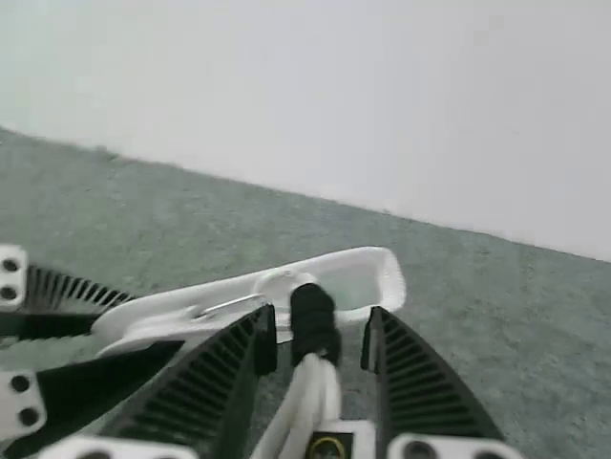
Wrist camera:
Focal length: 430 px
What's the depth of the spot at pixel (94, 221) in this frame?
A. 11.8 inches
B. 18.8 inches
B
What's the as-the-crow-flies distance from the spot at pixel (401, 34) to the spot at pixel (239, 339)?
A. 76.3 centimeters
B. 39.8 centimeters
B
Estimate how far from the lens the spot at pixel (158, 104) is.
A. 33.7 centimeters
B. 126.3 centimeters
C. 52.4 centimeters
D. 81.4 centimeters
C
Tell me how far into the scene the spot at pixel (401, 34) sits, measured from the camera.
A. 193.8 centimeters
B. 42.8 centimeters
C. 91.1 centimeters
B
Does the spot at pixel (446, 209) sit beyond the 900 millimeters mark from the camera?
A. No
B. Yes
A
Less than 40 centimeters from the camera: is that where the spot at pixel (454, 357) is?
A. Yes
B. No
A
